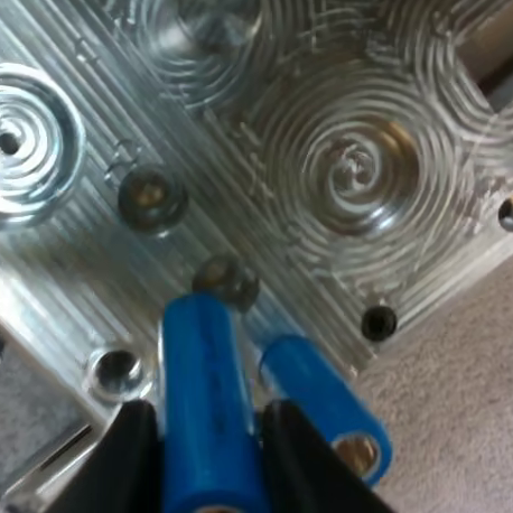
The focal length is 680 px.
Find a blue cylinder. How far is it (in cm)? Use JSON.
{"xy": [213, 459], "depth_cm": 9.5}
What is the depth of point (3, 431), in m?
0.25
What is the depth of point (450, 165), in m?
0.18
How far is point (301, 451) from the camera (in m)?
0.09
